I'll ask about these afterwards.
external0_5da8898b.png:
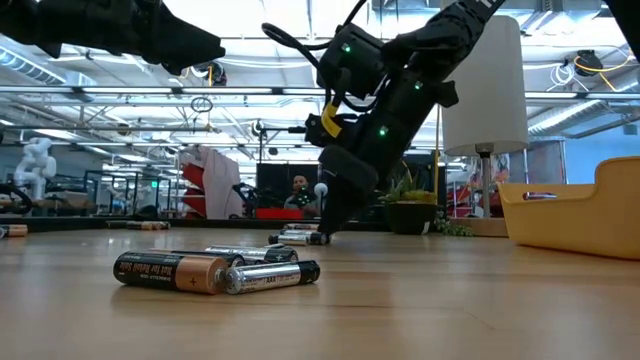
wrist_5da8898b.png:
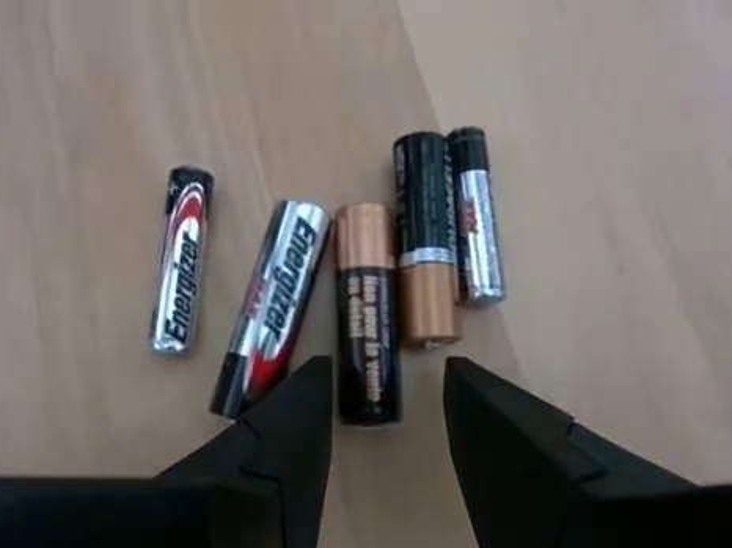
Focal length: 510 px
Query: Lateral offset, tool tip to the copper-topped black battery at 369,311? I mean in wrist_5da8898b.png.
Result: Left: 0.5 centimetres.
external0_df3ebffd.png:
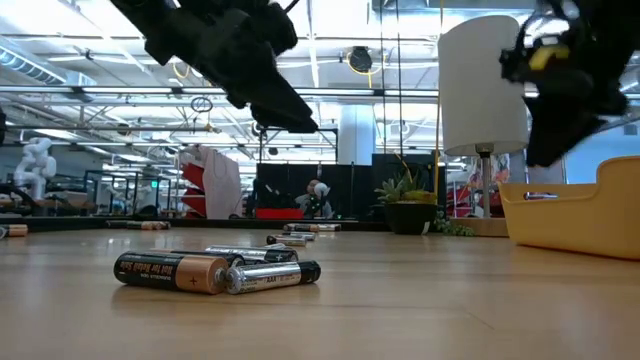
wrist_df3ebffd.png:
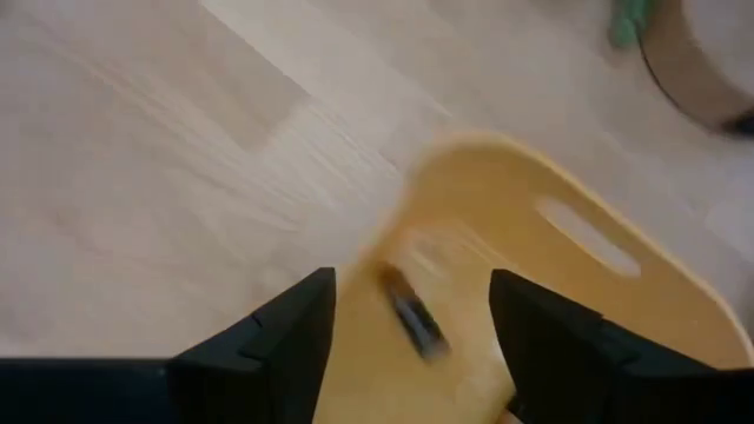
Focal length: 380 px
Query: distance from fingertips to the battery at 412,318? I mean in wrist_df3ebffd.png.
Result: 9.5 centimetres.
